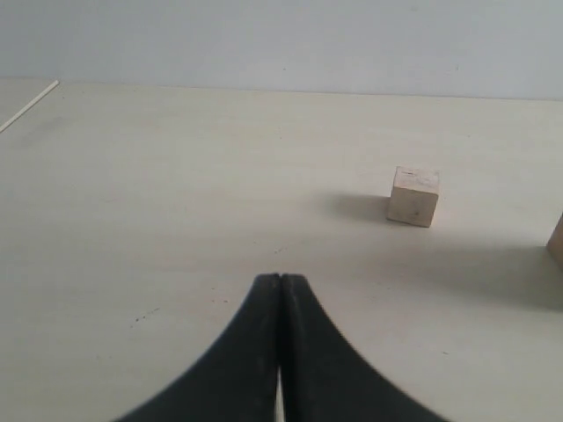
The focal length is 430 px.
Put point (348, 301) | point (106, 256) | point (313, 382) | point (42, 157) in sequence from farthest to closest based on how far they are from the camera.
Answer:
point (42, 157), point (106, 256), point (348, 301), point (313, 382)

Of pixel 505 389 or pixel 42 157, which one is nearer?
pixel 505 389

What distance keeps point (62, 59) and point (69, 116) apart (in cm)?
13.8

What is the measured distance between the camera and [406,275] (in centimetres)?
35.9

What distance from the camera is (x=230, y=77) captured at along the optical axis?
663 millimetres

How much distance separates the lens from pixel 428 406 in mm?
272

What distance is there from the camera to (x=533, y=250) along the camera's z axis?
0.387m

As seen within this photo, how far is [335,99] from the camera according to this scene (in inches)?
25.34

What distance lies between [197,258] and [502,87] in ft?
1.743

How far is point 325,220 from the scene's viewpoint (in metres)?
0.415

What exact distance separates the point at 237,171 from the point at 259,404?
42.5cm

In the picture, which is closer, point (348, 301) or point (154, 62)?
point (348, 301)

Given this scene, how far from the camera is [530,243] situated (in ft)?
1.292

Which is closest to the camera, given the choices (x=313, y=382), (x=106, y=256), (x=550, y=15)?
(x=313, y=382)

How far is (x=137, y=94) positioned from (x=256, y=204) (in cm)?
32.3

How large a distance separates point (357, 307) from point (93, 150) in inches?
14.14

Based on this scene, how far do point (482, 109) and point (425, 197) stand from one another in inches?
12.12

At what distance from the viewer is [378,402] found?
0.063 m

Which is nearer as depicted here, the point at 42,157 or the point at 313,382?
the point at 313,382

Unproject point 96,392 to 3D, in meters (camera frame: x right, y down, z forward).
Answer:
(-0.115, 0.127, 0.275)

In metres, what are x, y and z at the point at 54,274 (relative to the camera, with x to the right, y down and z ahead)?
(-0.182, 0.068, 0.355)

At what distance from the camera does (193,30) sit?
0.626 metres

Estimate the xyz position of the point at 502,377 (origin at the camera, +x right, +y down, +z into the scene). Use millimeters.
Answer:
(147, 123, 288)
